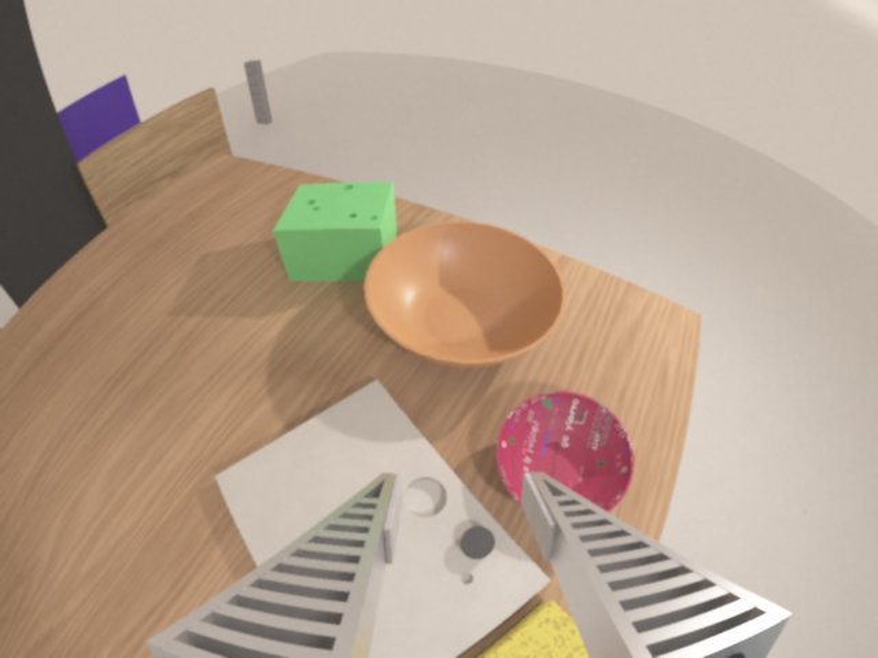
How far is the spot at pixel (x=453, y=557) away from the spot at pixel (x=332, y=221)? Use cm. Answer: 32.1
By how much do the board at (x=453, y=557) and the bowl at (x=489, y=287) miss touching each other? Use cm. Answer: 3.6
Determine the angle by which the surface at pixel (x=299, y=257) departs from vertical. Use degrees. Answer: 0
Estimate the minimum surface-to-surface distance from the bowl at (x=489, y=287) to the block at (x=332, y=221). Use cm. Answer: 0.6
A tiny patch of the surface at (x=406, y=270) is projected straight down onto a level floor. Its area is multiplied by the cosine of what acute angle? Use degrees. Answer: 51
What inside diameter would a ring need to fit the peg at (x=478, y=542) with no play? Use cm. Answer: 2.3
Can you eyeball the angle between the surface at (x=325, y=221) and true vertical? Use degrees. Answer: 89
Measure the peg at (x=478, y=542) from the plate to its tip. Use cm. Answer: 0.8
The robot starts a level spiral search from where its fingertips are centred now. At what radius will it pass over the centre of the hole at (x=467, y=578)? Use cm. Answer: 2.8
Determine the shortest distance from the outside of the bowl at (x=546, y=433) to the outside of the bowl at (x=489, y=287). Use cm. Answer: 3.3
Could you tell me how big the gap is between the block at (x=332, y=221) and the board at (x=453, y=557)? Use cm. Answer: 13.2
